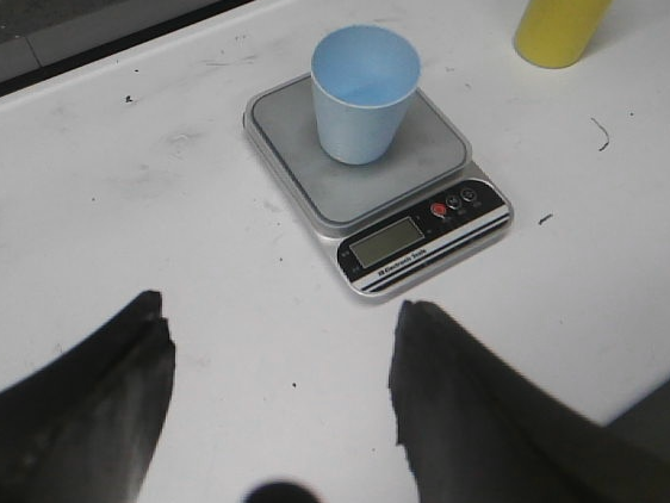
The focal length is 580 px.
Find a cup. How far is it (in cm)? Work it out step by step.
Position in the image: (365, 67)
Endpoints: (365, 25), (365, 162)
Span in pixels = 162 - 25 = 137 px
True span ≈ 9.9 cm
Depth = focal length · true span / span in pixels = 580 · 9.9 / 137 = 41.9 cm
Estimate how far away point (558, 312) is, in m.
0.428
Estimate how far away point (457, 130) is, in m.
0.473
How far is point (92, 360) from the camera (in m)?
0.088
